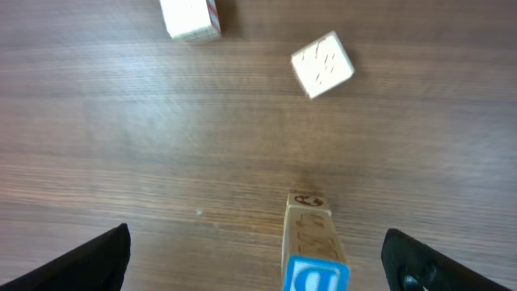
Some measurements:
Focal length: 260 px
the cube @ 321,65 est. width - 3.4 cm
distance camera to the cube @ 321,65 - 17.1 cm
